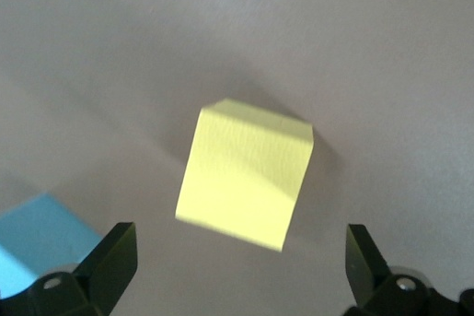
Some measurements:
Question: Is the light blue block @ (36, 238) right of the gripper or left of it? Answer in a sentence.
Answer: In this image, the light blue block @ (36, 238) sits on the gripper's left.

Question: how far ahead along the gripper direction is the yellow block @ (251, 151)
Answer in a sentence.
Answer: Looking down the gripper's axis, the fingertips are behind the yellow block @ (251, 151) by 23mm.

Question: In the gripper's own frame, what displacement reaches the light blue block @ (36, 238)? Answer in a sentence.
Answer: The TCP reaches the light blue block @ (36, 238) after a tool-frame translation of 140mm to the left, 29mm down and 67mm forward.

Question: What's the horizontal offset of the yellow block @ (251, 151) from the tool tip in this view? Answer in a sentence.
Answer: Relative to the jaws, the side-to-side position of the yellow block @ (251, 151) is 4mm to the right.

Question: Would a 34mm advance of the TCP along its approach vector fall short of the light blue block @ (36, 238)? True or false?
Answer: True

